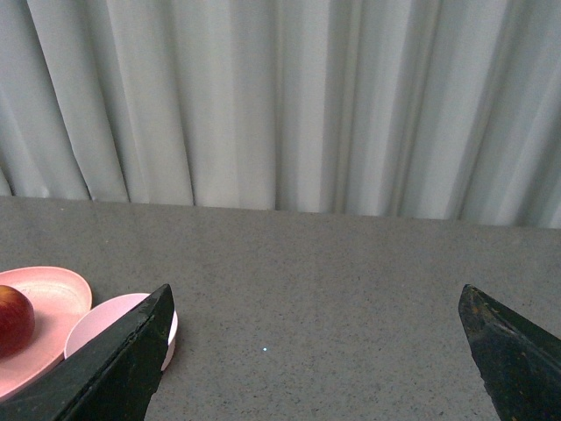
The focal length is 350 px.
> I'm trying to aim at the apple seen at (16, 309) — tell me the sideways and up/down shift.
left by 31.9 cm / down by 22.9 cm
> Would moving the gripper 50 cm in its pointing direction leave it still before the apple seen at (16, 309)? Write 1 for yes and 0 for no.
0
